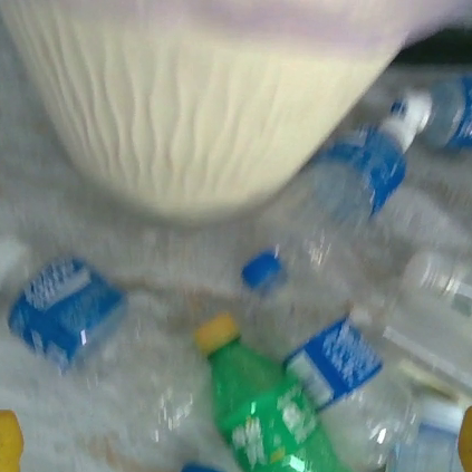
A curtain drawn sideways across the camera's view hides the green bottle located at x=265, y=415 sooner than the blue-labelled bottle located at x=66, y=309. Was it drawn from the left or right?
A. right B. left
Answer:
A
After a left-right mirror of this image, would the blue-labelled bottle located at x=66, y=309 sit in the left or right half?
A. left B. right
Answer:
B
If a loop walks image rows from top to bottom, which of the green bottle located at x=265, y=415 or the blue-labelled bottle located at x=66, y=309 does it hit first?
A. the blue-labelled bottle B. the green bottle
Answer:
A
